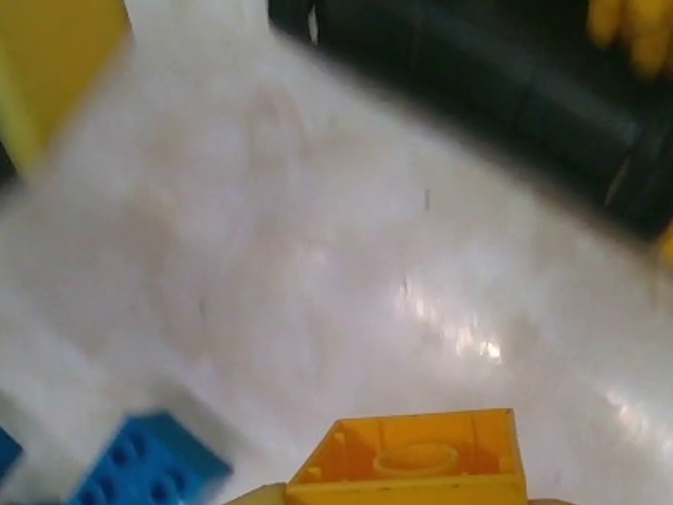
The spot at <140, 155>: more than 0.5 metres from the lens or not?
No

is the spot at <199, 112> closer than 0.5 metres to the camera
Yes

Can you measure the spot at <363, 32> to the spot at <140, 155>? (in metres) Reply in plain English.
The spot at <363, 32> and the spot at <140, 155> are 0.097 metres apart.

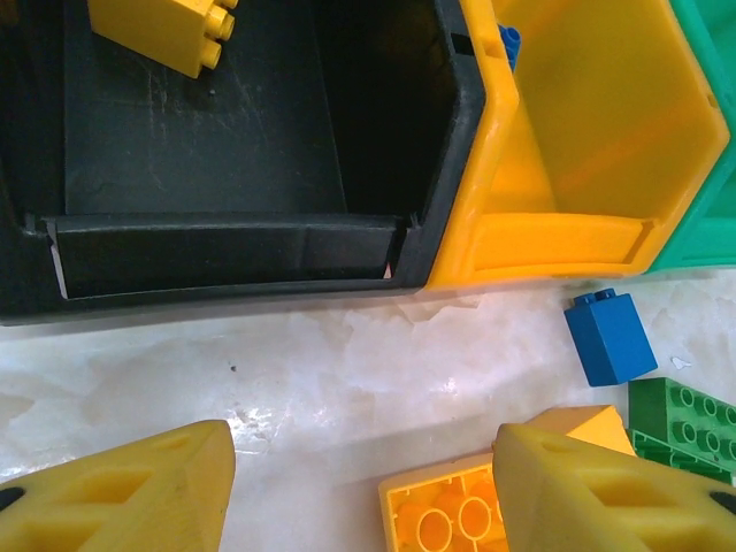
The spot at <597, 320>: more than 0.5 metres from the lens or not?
No

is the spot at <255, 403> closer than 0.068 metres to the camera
No

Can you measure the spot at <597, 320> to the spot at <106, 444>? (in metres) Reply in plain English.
The spot at <597, 320> and the spot at <106, 444> are 0.201 metres apart.

